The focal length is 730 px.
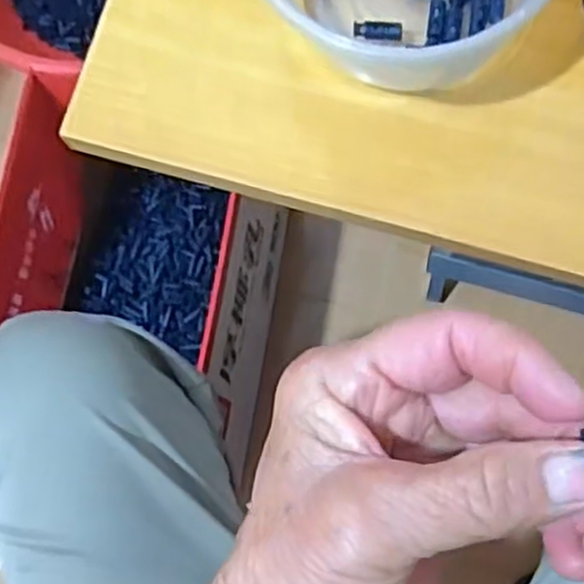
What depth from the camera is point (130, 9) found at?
41.5 cm

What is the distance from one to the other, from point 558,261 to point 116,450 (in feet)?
0.808

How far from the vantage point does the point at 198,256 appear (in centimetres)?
84.4

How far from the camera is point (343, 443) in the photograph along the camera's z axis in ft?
0.611

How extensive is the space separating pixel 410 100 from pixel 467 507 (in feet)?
0.841

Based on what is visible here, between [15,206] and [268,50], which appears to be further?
[15,206]

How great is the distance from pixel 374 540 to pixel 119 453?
10.45 inches

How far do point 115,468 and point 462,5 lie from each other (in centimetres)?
29.1

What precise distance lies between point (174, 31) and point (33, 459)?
0.225 metres

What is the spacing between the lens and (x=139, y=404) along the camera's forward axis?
0.416m

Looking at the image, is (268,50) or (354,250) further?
(354,250)

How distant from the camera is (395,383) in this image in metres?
0.190

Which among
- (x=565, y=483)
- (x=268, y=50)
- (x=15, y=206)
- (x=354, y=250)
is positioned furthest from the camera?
(x=354, y=250)

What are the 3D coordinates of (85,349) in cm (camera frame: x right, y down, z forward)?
(-10.3, 3.3, 41.2)

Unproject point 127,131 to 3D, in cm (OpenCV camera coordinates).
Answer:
(-7.3, -7.2, 39.2)

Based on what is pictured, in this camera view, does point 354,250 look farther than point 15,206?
Yes

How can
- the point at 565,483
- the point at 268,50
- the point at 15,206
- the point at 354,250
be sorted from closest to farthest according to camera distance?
the point at 565,483 → the point at 268,50 → the point at 15,206 → the point at 354,250

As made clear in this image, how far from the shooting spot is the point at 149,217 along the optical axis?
35.09 inches

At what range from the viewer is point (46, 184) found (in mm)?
789

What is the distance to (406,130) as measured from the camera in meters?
0.370

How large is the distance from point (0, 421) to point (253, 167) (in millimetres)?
182

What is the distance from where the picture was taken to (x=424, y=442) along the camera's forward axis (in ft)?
0.652

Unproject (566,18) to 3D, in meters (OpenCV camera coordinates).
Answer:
(0.138, -0.134, 0.375)
